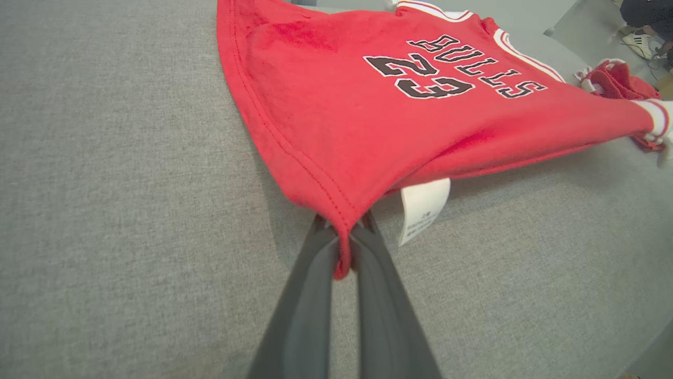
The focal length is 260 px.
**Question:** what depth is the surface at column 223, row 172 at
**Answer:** 17.1 cm

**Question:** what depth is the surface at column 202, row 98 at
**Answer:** 19.7 cm

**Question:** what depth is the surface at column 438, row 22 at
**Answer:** 34.3 cm

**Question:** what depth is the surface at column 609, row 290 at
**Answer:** 21.4 cm

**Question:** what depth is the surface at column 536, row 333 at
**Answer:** 17.7 cm

